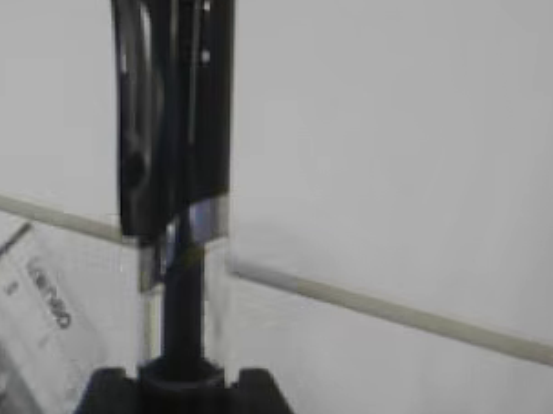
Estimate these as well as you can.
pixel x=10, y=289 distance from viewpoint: 11.8 centimeters
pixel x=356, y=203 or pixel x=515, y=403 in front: pixel x=515, y=403
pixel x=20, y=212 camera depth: 31.5 centimeters
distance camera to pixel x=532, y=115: 34.0 centimeters
